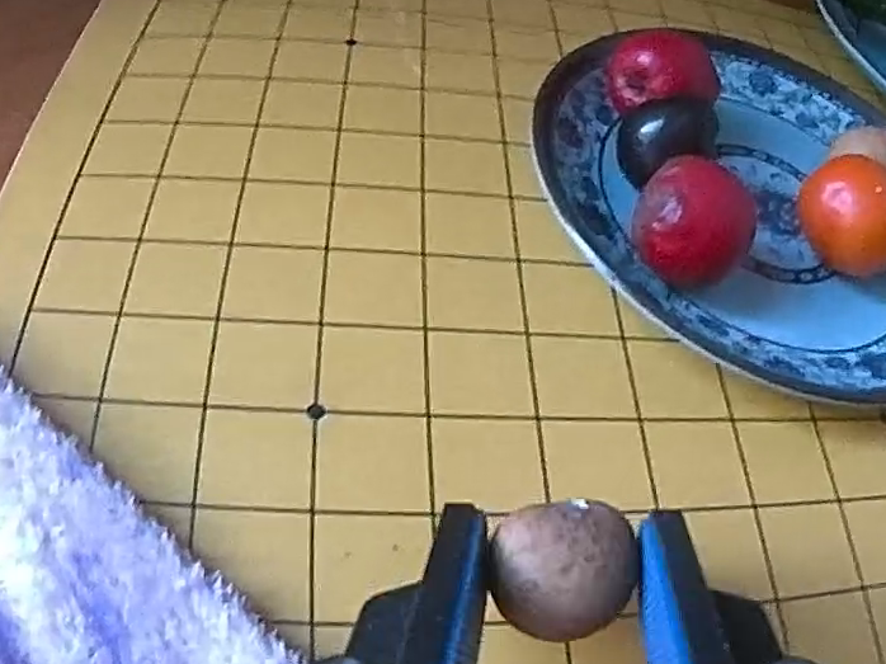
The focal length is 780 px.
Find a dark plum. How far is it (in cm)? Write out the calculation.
Pixel: (667, 137)
Edges: (616, 158), (713, 113)
Span in the image = √((713 − 616)² + (158 − 113)²) = 107 px
Actual span ≈ 2.8 cm
Depth = focal length × actual span ÷ span in the image = 780 × 2.8 ÷ 107 = 20.4 cm
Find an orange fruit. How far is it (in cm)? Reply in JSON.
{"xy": [854, 216], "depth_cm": 19.6}
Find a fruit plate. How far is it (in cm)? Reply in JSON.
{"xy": [842, 359], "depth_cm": 19.3}
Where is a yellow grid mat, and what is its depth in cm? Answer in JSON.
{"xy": [334, 226], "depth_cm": 18.6}
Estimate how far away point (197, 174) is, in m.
0.185
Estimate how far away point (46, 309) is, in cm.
15.1
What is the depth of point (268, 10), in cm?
23.4
